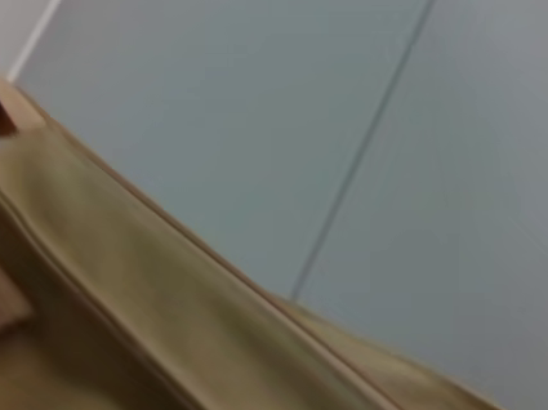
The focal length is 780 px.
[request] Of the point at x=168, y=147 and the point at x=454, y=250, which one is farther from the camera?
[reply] point at x=168, y=147
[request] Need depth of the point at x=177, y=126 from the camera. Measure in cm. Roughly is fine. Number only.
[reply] 66
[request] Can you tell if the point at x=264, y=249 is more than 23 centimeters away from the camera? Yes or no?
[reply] yes
